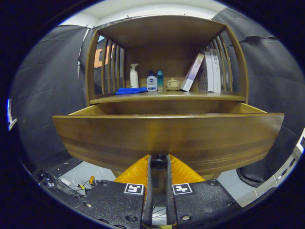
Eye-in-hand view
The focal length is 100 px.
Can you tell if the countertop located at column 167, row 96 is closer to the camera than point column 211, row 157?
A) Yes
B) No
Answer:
B
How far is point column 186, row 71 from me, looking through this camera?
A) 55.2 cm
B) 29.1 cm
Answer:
A
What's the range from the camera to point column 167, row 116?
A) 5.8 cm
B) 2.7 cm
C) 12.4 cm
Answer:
C
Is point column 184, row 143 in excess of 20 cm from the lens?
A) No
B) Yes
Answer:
A
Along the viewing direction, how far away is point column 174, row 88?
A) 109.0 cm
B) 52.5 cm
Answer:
B
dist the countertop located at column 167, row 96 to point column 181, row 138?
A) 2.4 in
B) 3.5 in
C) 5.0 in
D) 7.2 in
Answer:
D
